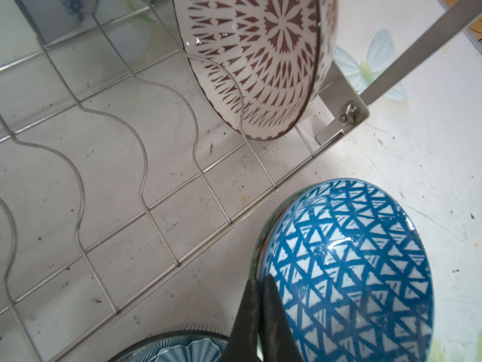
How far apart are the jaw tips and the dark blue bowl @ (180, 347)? around 0.083 meters
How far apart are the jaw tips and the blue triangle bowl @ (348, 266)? around 0.086 meters
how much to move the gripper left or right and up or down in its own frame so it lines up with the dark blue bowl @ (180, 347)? 0.051 meters left, 0.064 meters down
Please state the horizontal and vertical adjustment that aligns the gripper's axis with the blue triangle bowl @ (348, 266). 0.066 meters right, 0.035 meters down
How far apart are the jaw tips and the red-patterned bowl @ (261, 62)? around 0.143 meters
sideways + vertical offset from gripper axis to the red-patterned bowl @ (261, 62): 0.002 meters right, 0.089 meters up
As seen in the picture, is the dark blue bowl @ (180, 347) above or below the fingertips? below
